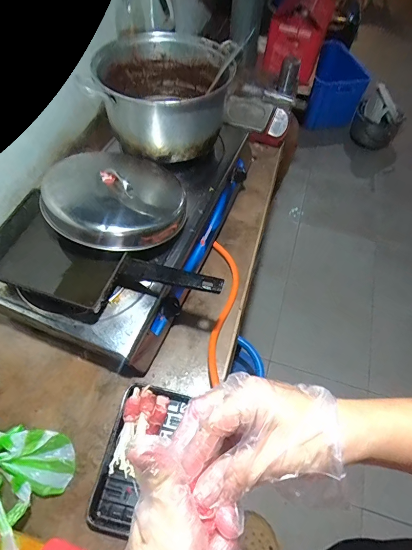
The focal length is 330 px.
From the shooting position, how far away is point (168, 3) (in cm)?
102.9

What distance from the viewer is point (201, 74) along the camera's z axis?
2.631 ft

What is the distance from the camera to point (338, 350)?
1463 millimetres

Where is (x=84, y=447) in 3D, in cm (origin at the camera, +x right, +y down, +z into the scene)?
(-21.6, 30.6, 59.2)

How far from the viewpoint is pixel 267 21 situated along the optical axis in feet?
4.11

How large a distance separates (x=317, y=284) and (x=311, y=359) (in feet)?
1.34

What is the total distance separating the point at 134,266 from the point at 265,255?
109.1cm

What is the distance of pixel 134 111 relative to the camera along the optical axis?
0.66 m

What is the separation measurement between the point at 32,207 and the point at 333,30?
209.6 cm

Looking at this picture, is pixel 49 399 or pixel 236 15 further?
pixel 236 15

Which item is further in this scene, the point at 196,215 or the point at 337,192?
the point at 337,192

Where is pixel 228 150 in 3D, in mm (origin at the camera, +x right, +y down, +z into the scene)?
(61, -333, 890)

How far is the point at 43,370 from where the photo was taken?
0.66m

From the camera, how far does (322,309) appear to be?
159.0 centimetres

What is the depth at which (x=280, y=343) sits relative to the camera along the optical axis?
140.9cm

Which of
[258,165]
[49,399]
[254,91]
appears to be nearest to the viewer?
[49,399]

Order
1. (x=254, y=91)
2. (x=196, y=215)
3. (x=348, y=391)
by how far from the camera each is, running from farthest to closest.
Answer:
1. (x=348, y=391)
2. (x=254, y=91)
3. (x=196, y=215)

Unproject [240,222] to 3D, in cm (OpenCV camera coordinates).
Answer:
(9.0, -13.7, 87.7)

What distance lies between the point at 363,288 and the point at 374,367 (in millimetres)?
379

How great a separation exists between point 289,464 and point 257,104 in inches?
42.61

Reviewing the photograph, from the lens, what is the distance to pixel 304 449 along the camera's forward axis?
0.771 feet

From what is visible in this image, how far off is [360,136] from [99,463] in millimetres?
2018

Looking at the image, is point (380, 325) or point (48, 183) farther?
point (380, 325)
